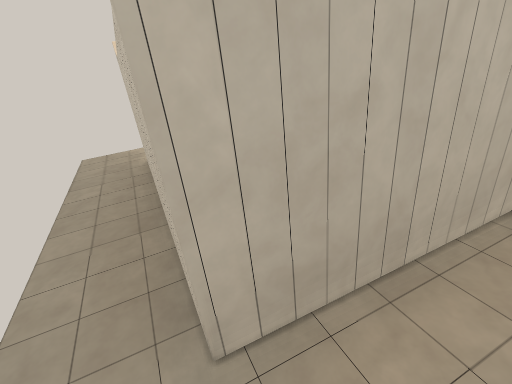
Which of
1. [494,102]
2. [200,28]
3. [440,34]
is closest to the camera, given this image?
[200,28]

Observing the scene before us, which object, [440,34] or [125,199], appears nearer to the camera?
[440,34]

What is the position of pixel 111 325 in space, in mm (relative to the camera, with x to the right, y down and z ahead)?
(-1026, 948, 1924)

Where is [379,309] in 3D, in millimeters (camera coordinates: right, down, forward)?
(823, 783, 1806)

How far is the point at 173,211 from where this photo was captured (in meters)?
1.16

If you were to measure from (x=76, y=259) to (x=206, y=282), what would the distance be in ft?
6.64

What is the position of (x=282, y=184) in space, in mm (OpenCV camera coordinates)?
(132, -37, 1351)

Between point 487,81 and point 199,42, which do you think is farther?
point 487,81

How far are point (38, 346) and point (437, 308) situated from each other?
267.2 centimetres

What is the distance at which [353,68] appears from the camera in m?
1.28

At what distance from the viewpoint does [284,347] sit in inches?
64.60

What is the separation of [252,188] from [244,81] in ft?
1.55

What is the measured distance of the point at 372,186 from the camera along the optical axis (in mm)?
1641

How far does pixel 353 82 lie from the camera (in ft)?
4.30

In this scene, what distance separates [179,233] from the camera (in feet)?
3.96

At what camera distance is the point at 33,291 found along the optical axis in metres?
2.33

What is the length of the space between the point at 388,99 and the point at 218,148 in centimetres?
96.8

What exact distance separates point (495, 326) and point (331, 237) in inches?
43.44

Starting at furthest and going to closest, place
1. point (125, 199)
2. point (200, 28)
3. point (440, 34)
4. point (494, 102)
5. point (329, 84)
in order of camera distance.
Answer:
point (125, 199) > point (494, 102) > point (440, 34) > point (329, 84) > point (200, 28)

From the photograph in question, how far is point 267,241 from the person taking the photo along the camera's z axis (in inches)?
56.84

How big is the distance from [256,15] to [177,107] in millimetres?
456

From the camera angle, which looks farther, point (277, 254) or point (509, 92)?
point (509, 92)

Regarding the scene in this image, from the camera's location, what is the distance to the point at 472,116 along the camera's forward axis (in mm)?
1814
